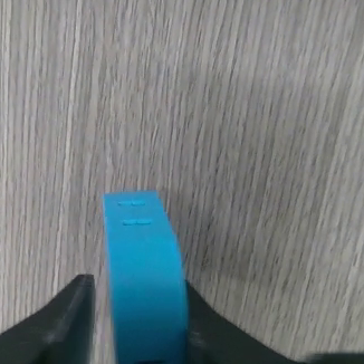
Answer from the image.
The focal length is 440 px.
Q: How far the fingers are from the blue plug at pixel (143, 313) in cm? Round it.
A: 5
